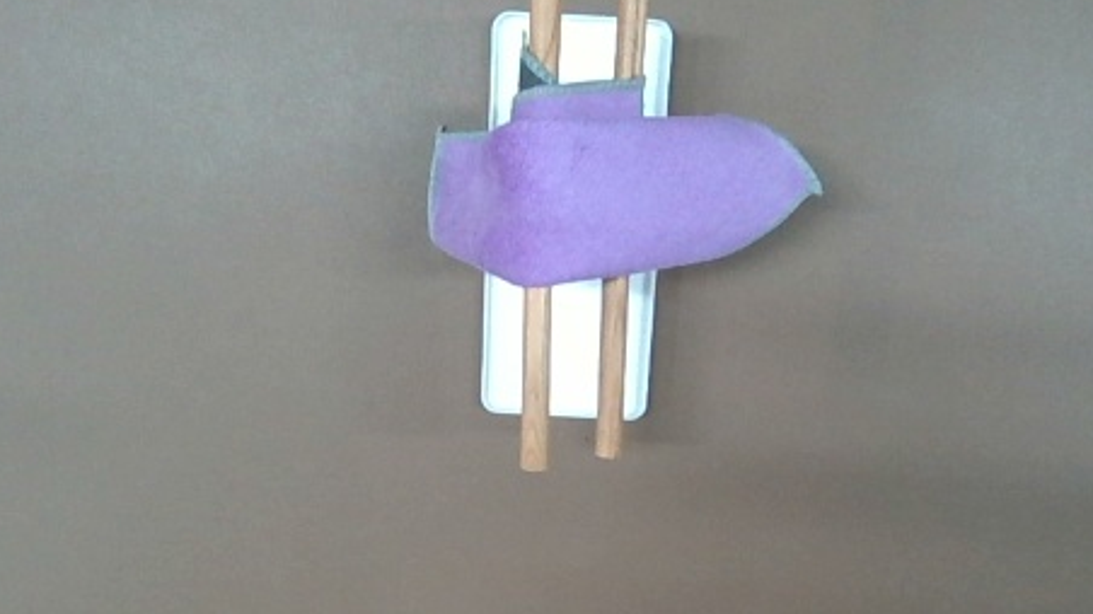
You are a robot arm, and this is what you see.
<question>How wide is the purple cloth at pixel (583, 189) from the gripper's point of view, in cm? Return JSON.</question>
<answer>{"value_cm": 9.1}</answer>
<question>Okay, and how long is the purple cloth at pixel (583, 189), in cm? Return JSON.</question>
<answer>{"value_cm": 21.2}</answer>
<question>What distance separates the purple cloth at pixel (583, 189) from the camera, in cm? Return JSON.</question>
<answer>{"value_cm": 44.2}</answer>
